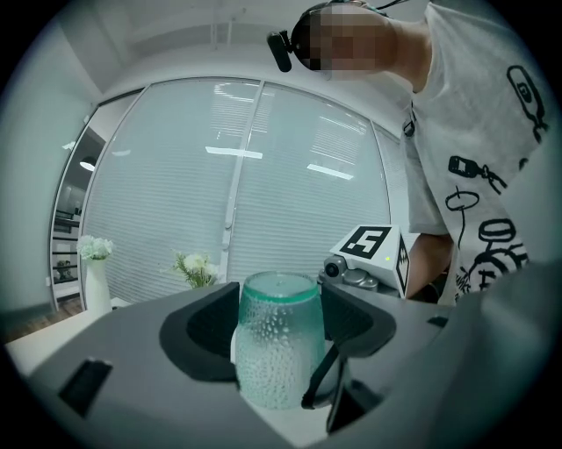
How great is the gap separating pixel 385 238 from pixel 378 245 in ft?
0.04

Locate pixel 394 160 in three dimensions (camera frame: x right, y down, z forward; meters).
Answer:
(1.161, -0.618, 1.022)

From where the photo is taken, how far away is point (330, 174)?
782 millimetres

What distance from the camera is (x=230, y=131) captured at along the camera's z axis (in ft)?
2.20

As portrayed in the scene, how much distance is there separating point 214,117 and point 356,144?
1075 millimetres

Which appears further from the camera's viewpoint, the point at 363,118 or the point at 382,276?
the point at 363,118

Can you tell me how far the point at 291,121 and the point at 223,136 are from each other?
467 millimetres

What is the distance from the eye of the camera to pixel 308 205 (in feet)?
2.32

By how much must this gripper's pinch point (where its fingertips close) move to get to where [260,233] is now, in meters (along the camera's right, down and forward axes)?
(-0.102, 0.004, 0.513)

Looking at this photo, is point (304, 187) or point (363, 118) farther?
point (363, 118)

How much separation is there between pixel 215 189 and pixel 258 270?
0.44m

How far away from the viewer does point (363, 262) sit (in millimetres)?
126

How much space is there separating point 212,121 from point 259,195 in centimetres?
58.3

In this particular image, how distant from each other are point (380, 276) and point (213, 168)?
75.0 cm

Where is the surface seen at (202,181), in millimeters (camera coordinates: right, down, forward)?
(-389, -204, 593)

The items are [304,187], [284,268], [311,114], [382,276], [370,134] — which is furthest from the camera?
[370,134]

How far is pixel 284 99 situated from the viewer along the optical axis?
32.02 inches

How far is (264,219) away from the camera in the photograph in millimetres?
639

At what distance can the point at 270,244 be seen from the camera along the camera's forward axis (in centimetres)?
62.6

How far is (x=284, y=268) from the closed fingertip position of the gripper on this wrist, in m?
0.54

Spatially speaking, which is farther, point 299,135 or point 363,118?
point 363,118

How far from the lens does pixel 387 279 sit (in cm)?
10.4

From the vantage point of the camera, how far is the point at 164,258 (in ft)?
1.62

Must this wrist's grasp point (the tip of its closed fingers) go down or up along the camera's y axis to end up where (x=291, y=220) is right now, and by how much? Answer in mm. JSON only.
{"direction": "up", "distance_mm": 59}

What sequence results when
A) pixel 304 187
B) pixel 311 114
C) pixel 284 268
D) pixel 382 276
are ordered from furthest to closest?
pixel 311 114 > pixel 304 187 > pixel 284 268 > pixel 382 276

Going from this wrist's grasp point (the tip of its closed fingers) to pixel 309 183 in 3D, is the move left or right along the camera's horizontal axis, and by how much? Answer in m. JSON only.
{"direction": "right", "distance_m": 0.160}

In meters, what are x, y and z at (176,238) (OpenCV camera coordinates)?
(-0.482, 0.077, 0.525)
